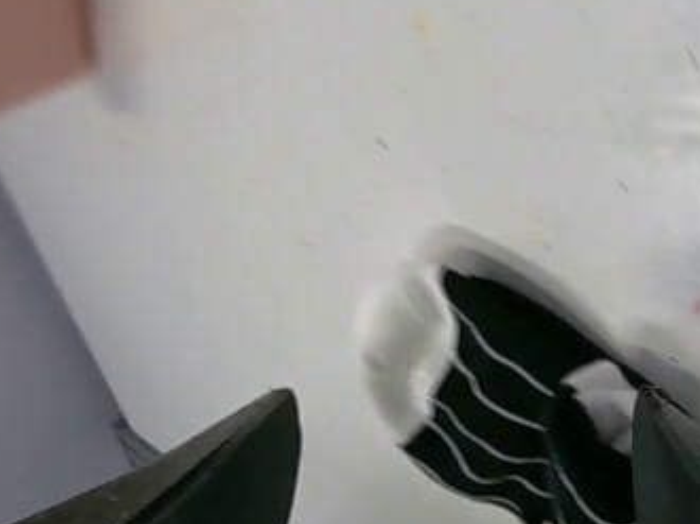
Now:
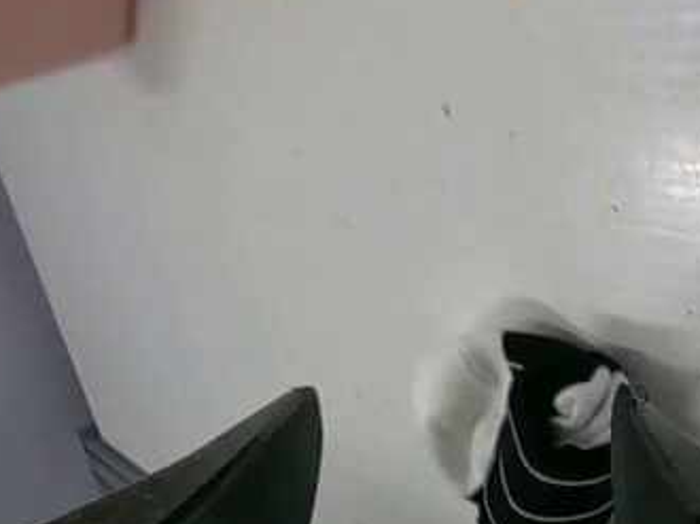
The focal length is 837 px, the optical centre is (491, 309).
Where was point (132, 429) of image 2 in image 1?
[162, 421]
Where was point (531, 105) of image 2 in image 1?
[460, 142]
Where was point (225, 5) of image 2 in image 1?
[172, 34]
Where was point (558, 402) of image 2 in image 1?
moved
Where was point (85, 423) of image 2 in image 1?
[115, 416]
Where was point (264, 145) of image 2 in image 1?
[227, 169]
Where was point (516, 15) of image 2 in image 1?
[434, 55]
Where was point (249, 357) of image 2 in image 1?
[246, 364]
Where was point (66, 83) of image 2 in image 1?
[46, 103]
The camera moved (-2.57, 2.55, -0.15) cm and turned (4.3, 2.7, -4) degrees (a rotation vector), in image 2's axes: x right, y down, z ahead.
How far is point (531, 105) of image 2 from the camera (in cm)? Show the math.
In image 1: (460, 142)
Lens distortion: small
Without the rotation = (460, 142) rotated by (-4.3, -2.7, 4) degrees = (430, 203)
Parallax in x = 430 − 531 = -101 px
Pixels from centre = 430 − 491 = -61 px
Depth = (focal length × move right − pixels from centre × move ahead) ÷ parallax = (837 × (-2.57) − (-61) × (-0.15)) ÷ (-101) = (-2151.09 − 9.15) ÷ (-101) = -2160.24 ÷ (-101) = 21.4 cm
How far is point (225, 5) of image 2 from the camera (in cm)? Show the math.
In image 1: (172, 34)
Lens distortion: small
Without the rotation = (172, 34) rotated by (-4.3, -2.7, 4) degrees = (152, 75)
Parallax in x = 152 − 225 = -73 px
Pixels from centre = 152 − 491 = -339 px
Depth = (focal length × move right − pixels from centre × move ahead) ÷ parallax = (837 × (-2.57) − (-339) × (-0.15)) ÷ (-73) = (-2151.09 − 50.85) ÷ (-73) = -2201.94 ÷ (-73) = 30.2 cm
